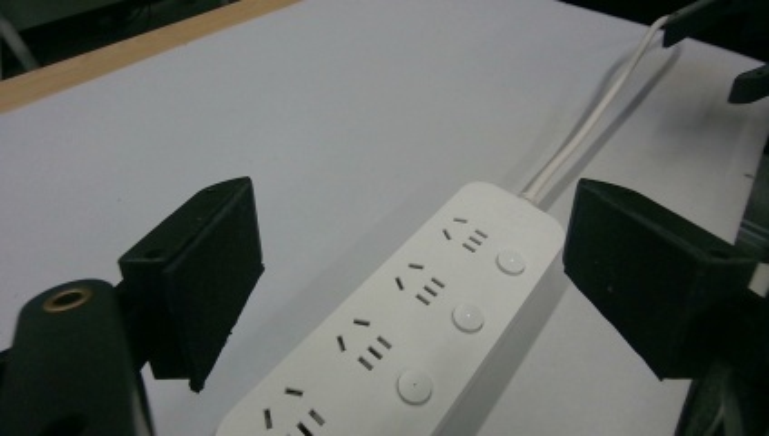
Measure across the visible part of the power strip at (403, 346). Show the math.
Physical span ≈ 6.7 cm
Edges: (353, 294), (455, 400)
Apparent span = √((455 - 353)² + (400 - 294)²) = 147 px
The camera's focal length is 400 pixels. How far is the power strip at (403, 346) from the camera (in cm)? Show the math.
Distance = focal length · physical span / apparent span = 400 · 6.7 / 147 = 18.2 cm
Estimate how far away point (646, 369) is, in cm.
20.5
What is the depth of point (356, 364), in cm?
17.4
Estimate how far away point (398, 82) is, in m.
0.39
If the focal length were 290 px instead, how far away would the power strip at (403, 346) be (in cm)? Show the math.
Distance = focal length · physical span / apparent span = 290 · 6.7 / 147 = 13.2 cm
